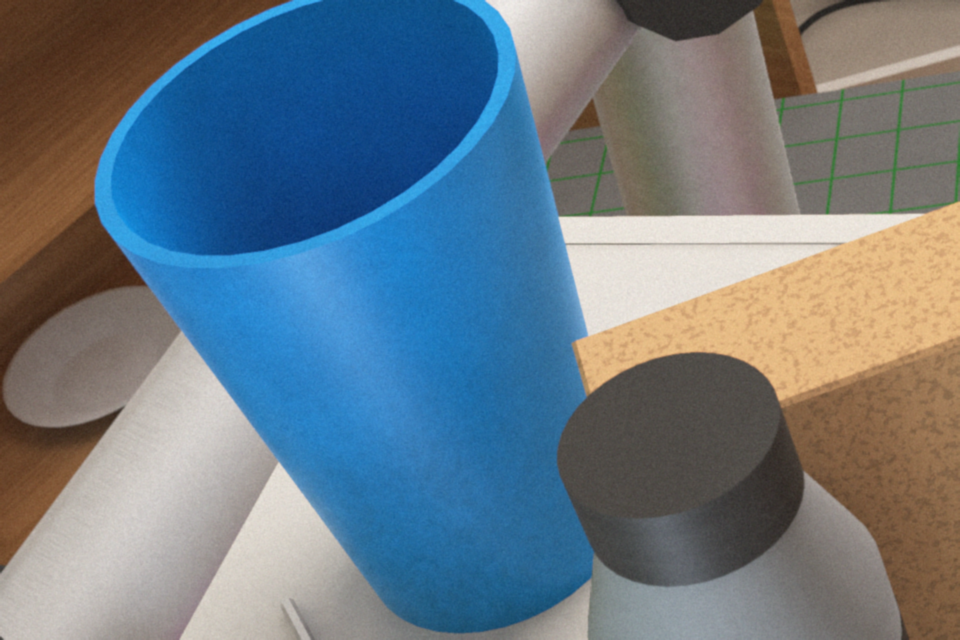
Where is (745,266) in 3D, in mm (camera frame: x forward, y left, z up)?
(508, -55, 11)

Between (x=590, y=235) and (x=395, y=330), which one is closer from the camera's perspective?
(x=395, y=330)

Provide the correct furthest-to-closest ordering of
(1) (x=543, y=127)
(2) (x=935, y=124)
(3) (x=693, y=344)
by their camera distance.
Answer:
(2) (x=935, y=124), (1) (x=543, y=127), (3) (x=693, y=344)

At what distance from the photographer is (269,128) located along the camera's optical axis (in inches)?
17.64

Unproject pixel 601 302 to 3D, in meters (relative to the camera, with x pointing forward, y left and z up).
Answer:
(0.514, -0.026, 0.004)

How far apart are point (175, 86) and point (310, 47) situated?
0.026m

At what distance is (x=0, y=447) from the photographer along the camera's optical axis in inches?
73.60

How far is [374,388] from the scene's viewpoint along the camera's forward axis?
40.5cm

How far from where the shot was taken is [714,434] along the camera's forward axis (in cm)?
31.3

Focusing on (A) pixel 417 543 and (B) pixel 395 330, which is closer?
(B) pixel 395 330

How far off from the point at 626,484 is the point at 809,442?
0.178 ft

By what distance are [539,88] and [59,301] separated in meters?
1.292

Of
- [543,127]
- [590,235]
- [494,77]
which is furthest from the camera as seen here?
[543,127]

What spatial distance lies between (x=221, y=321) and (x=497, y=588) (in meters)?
0.081

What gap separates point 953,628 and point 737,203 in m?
0.444

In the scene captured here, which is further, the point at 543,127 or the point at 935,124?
the point at 935,124

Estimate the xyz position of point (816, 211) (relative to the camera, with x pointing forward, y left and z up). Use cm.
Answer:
(138.9, -19.1, 6.2)

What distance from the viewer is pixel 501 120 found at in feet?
1.293

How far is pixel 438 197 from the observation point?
38.6cm

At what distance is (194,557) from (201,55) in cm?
27.3

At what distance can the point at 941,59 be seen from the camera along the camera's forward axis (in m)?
1.724

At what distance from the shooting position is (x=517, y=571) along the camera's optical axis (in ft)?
1.456

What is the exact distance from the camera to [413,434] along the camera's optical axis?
0.414 metres
